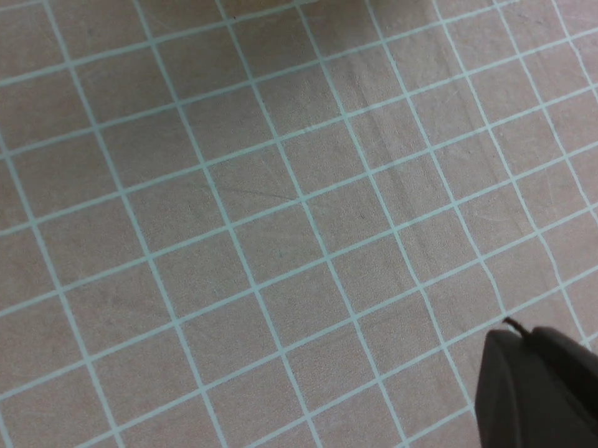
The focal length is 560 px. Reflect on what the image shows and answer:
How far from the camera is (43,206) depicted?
31.3 centimetres

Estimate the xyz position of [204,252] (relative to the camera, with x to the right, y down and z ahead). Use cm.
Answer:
(-5.6, 1.7, 33.3)

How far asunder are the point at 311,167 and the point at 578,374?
0.905 feet

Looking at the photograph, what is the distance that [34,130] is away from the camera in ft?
1.045

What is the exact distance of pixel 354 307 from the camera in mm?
350

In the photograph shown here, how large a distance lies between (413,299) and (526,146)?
146 mm

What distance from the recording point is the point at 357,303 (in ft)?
1.152

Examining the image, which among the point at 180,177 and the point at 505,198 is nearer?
the point at 180,177

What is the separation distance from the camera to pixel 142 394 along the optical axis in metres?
0.308

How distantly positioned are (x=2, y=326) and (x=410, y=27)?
1.059ft

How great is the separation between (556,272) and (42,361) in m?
0.332

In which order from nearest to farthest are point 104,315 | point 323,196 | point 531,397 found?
point 531,397 < point 104,315 < point 323,196

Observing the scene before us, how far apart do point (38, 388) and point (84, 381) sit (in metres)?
0.022

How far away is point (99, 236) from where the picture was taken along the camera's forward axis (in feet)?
1.044

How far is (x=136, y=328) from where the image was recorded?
314 mm

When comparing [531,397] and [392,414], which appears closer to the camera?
[531,397]

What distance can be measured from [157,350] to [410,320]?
15.7cm

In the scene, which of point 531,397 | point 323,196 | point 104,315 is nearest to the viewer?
point 531,397

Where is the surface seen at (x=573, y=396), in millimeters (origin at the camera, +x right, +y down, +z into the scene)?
(44, 28, 91)

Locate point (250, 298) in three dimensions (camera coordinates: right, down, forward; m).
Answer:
(-0.029, 0.045, 0.334)

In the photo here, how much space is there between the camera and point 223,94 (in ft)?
1.161

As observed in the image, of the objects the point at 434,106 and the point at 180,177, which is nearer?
the point at 180,177

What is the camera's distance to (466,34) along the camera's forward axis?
0.415m
